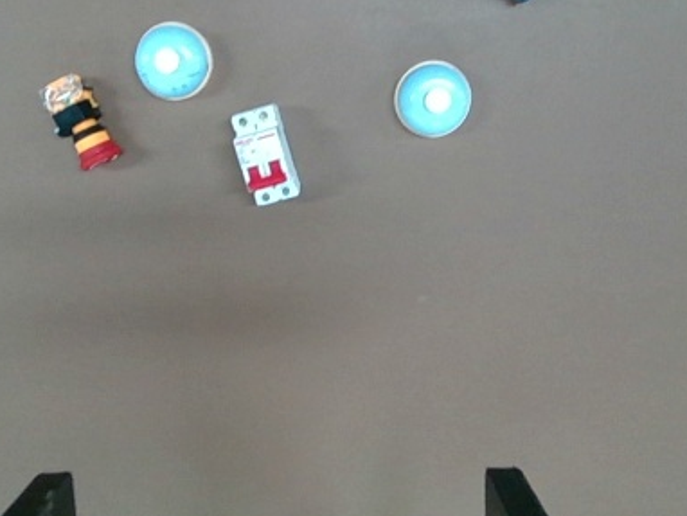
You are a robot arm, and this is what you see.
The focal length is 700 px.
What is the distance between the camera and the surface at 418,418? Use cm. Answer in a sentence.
The distance between the camera and the surface at 418,418 comes out to 67.5 cm.

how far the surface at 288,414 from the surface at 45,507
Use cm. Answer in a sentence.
As the crow flies, the surface at 288,414 to the surface at 45,507 is 55.0 cm.

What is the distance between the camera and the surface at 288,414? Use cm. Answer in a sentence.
The distance between the lens and the surface at 288,414 is 67.4 cm.

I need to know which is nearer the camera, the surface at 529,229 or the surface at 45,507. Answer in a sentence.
Of the surface at 529,229 and the surface at 45,507, the one in front from the camera's view is the surface at 45,507.

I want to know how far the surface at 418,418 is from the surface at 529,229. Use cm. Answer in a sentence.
The segment joining the surface at 418,418 and the surface at 529,229 has a length of 20.8 cm.

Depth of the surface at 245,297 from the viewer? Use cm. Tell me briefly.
The depth of the surface at 245,297 is 64.3 cm.

